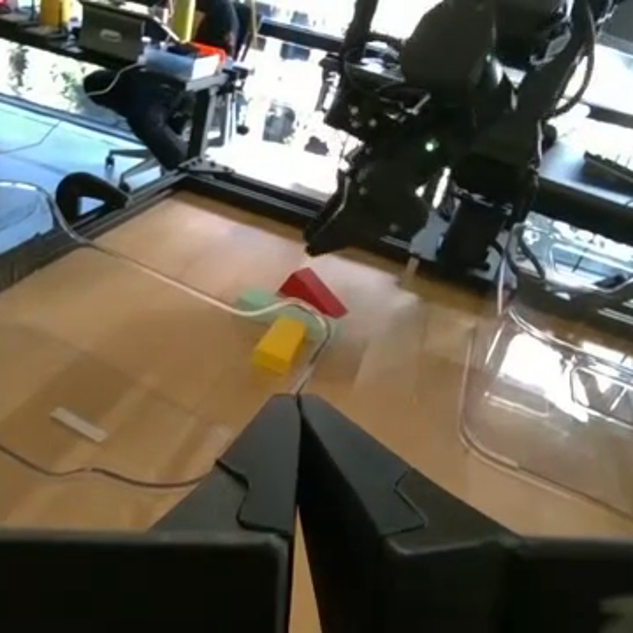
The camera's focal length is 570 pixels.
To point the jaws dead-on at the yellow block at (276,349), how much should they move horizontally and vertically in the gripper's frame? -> 2.1 cm right; 12.4 cm down.
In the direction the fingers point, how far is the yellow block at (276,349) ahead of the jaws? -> 33.1 cm forward.
